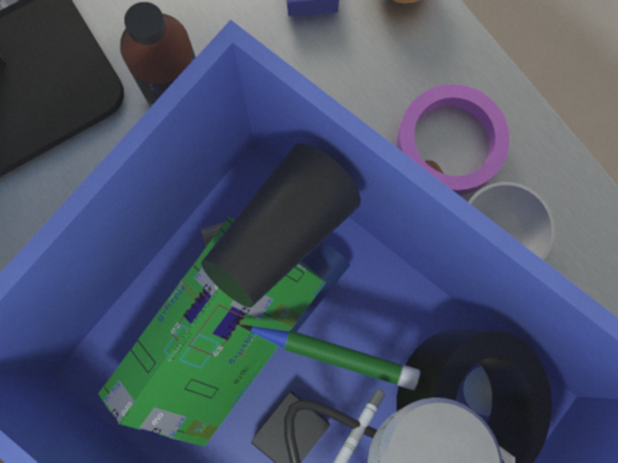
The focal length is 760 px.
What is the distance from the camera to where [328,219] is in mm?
529

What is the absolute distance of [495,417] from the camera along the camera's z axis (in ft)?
2.04

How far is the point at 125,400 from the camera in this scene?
0.57 m

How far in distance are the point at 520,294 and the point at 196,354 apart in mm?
244

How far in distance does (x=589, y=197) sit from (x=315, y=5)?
1.050ft

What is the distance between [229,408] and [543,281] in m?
0.29

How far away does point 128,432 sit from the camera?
66.9 centimetres

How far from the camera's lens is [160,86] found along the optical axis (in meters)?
0.65

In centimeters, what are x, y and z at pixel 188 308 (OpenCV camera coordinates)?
(-9.0, 5.7, 57.2)

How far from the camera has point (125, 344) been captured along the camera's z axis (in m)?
0.68

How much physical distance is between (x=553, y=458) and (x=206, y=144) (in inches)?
15.05

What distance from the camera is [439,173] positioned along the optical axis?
2.276 ft

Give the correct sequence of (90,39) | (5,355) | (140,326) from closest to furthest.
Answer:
(5,355), (140,326), (90,39)

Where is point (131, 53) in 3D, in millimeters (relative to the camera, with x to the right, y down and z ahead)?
(-143, -143, 617)

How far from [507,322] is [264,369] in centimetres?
21.6

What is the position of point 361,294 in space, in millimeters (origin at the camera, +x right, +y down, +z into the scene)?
(48, 57, 693)

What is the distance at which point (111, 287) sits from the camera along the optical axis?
2.131 ft

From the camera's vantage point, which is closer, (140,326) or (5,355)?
(5,355)

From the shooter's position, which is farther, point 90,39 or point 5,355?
point 90,39

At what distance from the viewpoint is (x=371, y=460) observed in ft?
1.63

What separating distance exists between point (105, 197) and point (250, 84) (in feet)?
0.45

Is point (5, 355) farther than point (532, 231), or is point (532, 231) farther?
point (532, 231)

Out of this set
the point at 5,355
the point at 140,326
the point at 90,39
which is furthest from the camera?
the point at 90,39
